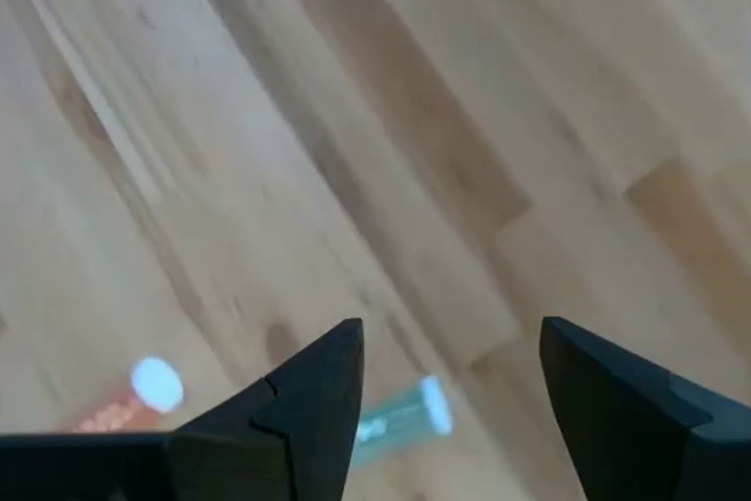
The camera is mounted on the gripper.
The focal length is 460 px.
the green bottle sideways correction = 0.7 inches left
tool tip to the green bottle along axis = 3.8 inches
